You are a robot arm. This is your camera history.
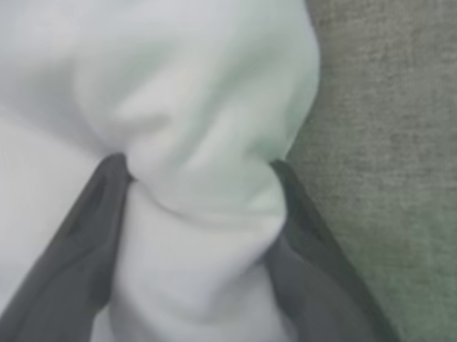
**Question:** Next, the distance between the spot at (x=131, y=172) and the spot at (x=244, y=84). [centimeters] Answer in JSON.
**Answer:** {"estimate_cm": 2.8}

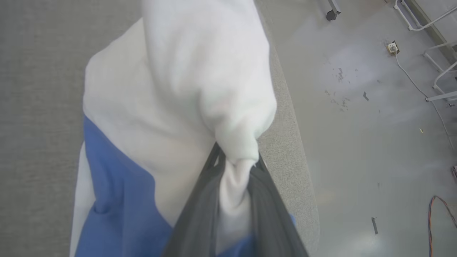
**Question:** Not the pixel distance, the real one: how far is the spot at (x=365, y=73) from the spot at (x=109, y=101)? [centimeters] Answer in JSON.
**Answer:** {"estimate_cm": 145.3}

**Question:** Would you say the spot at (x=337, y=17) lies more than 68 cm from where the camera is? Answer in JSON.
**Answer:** {"estimate": true}

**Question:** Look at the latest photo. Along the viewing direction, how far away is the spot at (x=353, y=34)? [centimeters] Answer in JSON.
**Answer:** {"estimate_cm": 123.6}

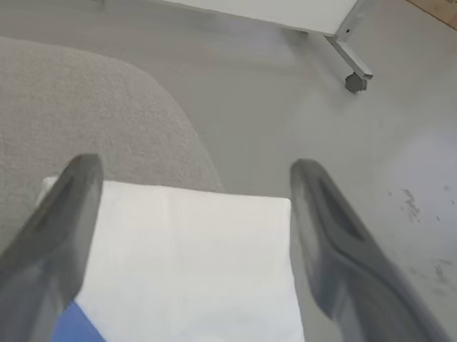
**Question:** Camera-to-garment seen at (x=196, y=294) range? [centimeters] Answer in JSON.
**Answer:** {"estimate_cm": 23.4}

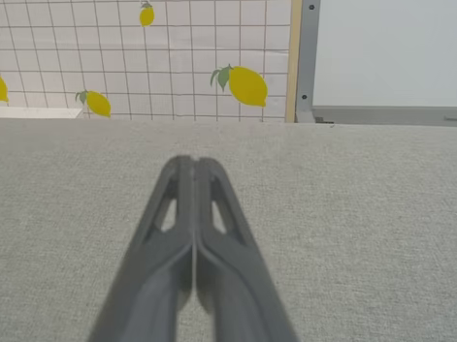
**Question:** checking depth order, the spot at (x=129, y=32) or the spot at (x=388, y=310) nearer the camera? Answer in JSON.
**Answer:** {"estimate": "spot at (x=388, y=310)"}

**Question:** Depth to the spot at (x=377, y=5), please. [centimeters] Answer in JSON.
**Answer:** {"estimate_cm": 105.7}

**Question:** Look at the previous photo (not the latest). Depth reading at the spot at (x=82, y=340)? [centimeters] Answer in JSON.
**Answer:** {"estimate_cm": 20.1}

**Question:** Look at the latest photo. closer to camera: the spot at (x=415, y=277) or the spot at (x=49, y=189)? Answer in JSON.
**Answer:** {"estimate": "spot at (x=415, y=277)"}

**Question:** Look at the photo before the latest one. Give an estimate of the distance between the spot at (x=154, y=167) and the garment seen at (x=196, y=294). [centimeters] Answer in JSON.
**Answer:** {"estimate_cm": 14.1}

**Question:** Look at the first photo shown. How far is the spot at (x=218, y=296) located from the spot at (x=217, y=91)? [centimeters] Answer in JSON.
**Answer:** {"estimate_cm": 3.7}

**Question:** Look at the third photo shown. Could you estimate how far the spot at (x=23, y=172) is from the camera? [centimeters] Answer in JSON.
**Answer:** {"estimate_cm": 28.8}

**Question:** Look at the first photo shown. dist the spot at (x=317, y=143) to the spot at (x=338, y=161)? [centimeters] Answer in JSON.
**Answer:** {"estimate_cm": 0.6}

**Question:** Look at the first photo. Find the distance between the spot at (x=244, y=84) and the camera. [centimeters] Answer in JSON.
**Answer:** {"estimate_cm": 8.9}

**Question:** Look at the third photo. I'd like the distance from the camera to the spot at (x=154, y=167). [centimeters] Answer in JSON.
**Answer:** {"estimate_cm": 35.5}

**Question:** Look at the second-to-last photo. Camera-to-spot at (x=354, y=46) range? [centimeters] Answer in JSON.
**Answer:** {"estimate_cm": 177.8}

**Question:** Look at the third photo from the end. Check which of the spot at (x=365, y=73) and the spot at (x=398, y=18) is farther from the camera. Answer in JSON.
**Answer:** {"estimate": "spot at (x=398, y=18)"}

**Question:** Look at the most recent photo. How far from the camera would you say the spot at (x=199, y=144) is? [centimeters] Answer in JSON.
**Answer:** {"estimate_cm": 45.1}

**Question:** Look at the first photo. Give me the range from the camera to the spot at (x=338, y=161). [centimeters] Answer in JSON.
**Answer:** {"estimate_cm": 9.7}

